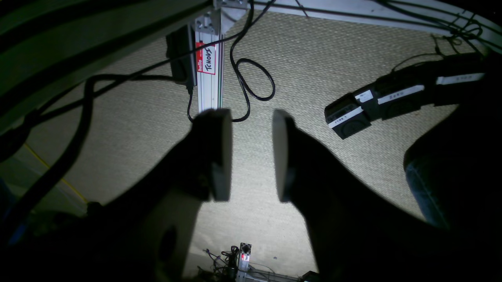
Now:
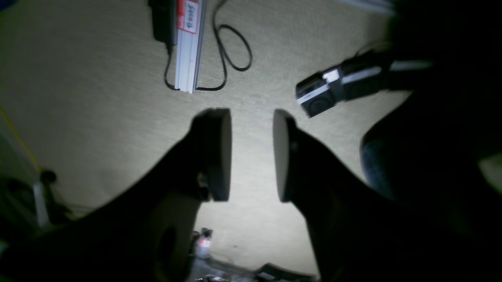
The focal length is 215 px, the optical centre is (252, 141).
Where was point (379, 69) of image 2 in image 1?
[421, 87]
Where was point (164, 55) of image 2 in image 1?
[185, 93]
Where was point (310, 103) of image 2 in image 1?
[343, 125]
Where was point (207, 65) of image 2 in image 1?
[229, 98]
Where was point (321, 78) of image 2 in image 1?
[353, 100]
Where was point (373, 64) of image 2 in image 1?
[414, 83]
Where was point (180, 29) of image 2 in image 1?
[199, 71]
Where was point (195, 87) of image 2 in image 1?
hidden
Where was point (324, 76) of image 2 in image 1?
[356, 97]
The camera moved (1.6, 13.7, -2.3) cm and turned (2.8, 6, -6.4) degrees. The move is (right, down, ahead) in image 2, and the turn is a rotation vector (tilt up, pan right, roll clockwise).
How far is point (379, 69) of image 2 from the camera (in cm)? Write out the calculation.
Match in image 1: (421, 87)
Lens distortion: small
With the camera's turn undone = (421, 87) rotated by (-2.8, -6, 6.4) degrees = (390, 118)
Parallax in y = 118 - 69 = 49 px
Pixels from centre = 118 - 141 = -23 px
Depth = (focal length * move down - pixels from centre * move ahead) / parallax = (215 * 13.7 - (-23) * (-2.3)) / 49 = (2945.5 - 52.9) / 49 = 2892.6 / 49 = 59.0 cm
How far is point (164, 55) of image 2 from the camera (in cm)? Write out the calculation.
Match in image 1: (185, 93)
Lens distortion: small
With the camera's turn undone = (185, 93) rotated by (-2.8, -6, 6.4) degrees = (166, 94)
Parallax in y = 94 - 55 = 39 px
Pixels from centre = 94 - 141 = -47 px
Depth = (focal length * move down - pixels from centre * move ahead) / parallax = (215 * 13.7 - (-47) * (-2.3)) / 39 = (2945.5 - 108.1) / 39 = 2837.4 / 39 = 72.8 cm
